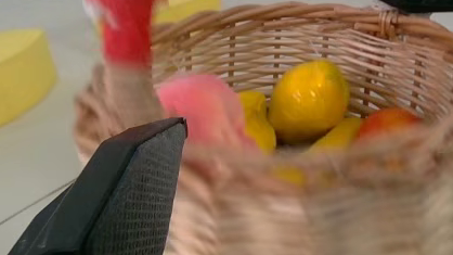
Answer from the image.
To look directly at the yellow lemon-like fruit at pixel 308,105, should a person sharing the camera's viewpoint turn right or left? Right.
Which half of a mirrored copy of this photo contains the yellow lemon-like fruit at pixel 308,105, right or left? Left.
